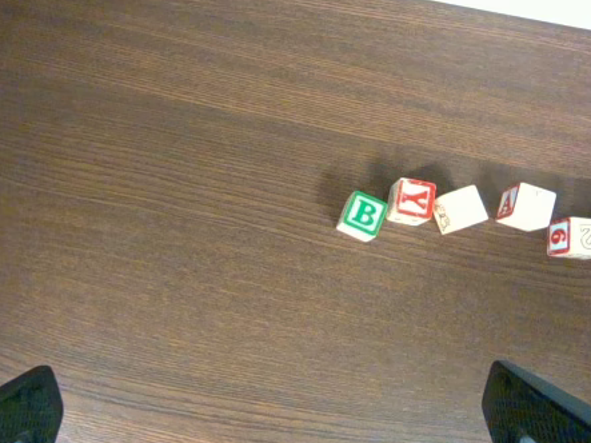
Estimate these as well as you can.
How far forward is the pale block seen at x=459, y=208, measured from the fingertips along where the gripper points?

The pale block seen at x=459, y=208: 25.4 cm.

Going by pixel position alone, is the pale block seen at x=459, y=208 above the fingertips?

Yes.

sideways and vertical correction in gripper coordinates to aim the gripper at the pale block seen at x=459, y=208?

It's 14.9 cm right and 6.3 cm down in the gripper's frame.

